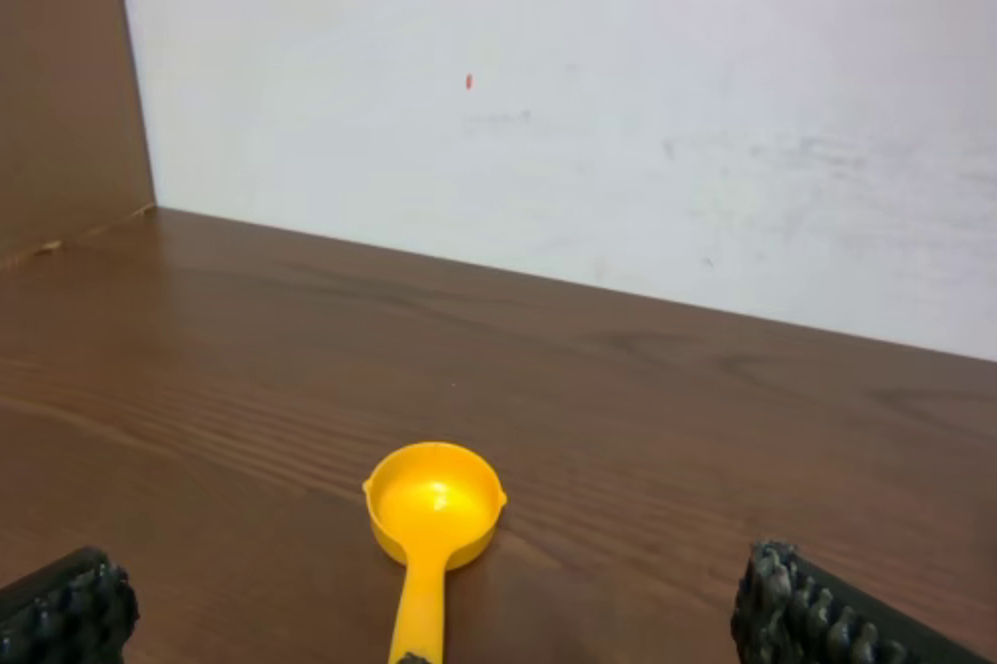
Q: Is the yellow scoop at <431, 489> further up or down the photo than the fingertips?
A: up
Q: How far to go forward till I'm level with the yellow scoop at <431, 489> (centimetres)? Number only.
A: 19.6
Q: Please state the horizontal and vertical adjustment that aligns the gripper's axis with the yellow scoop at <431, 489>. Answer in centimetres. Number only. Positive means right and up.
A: [-0.3, -13.1]
